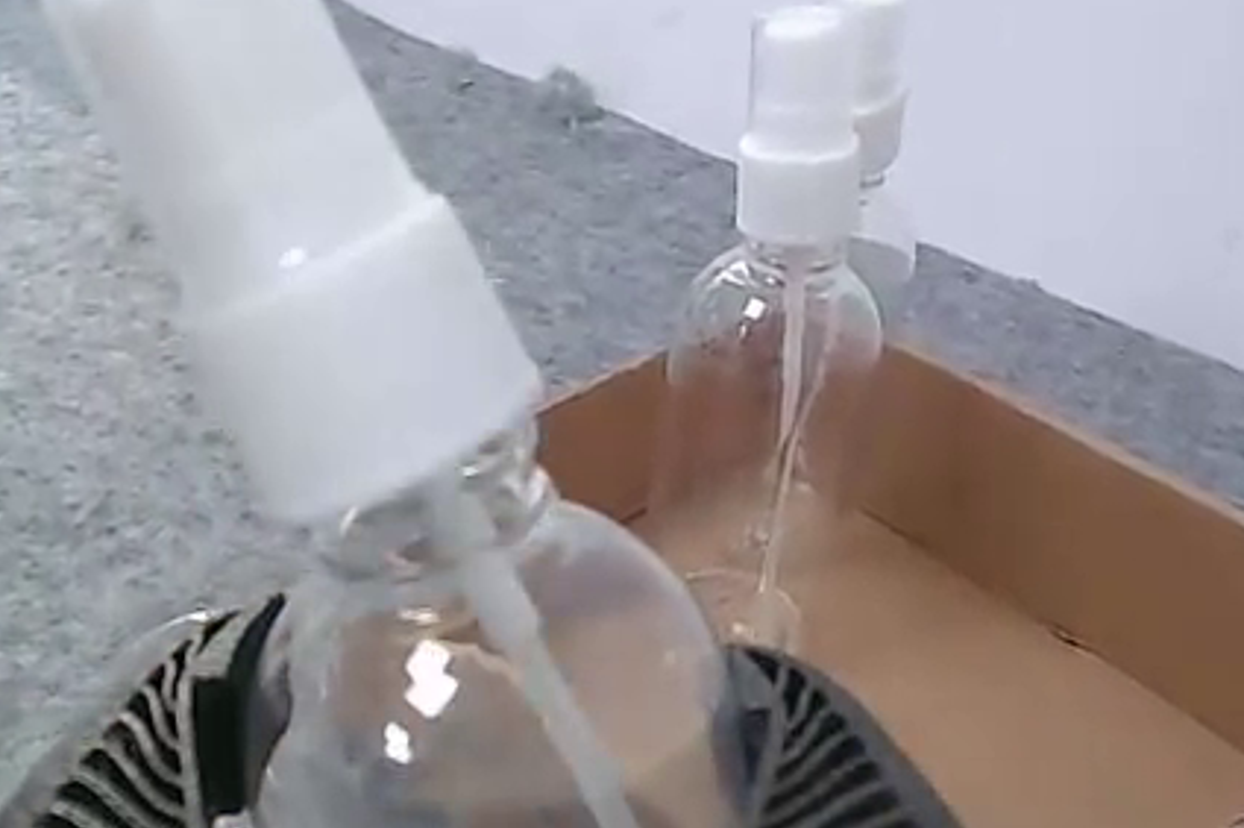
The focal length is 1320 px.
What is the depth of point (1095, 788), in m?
0.289
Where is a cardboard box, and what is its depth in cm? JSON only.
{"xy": [1107, 662], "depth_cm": 31.5}
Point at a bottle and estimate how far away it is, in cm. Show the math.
Pixel: (776, 350)
Opposite edges: (686, 304), (882, 343)
Size in the image = √((882 − 686)² + (343 − 304)²) = 200 px
Physical size ≈ 4.5 cm
Distance from the camera = focal length × physical size / size in the image = 1320 × 4.5 / 200 = 29.7 cm
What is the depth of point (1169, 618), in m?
0.299
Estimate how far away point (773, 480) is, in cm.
29.8
